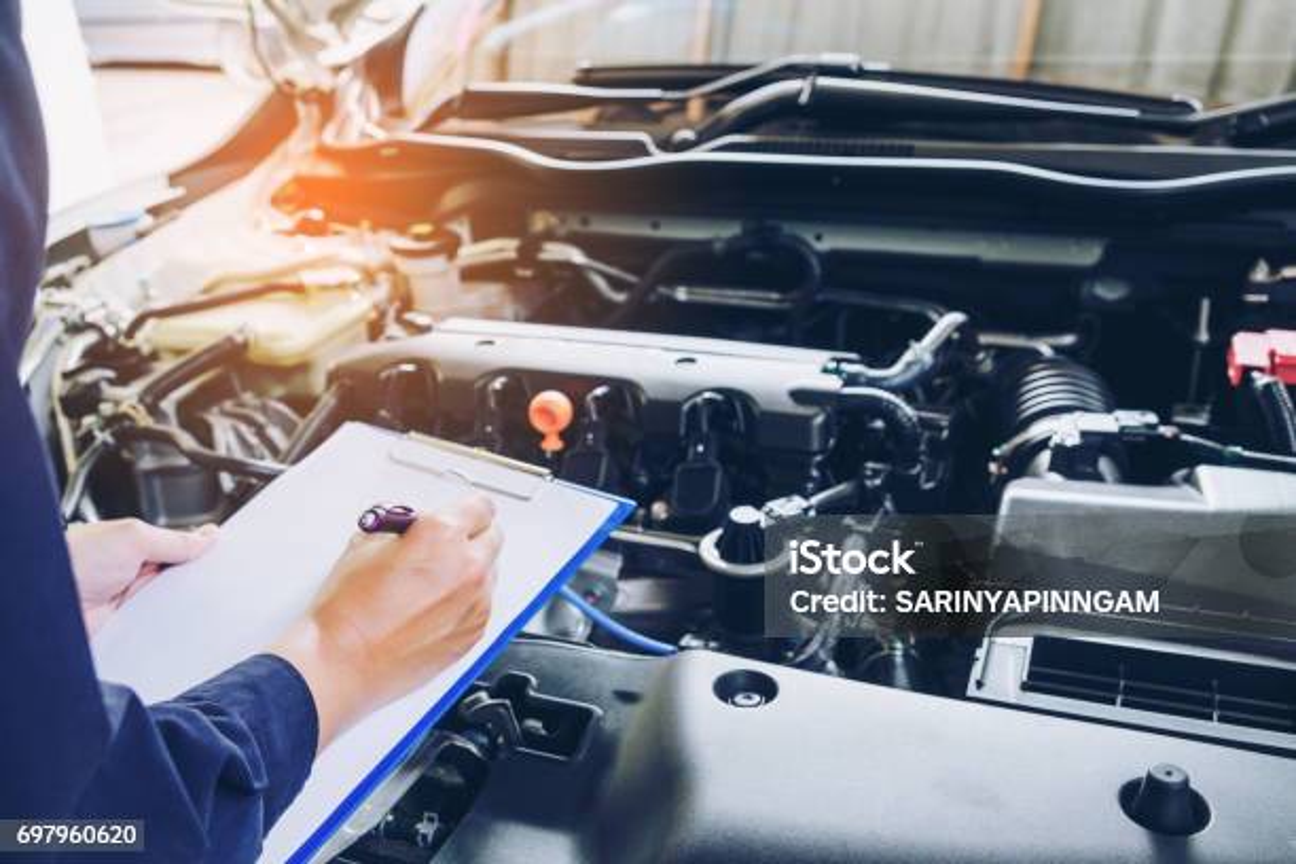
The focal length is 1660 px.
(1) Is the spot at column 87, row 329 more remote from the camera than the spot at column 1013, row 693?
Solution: yes
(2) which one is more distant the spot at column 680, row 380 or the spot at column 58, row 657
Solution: the spot at column 680, row 380
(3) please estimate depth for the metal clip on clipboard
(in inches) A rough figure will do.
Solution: 44 inches
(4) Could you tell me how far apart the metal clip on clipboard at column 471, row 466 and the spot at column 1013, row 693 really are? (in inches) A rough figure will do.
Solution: 15 inches
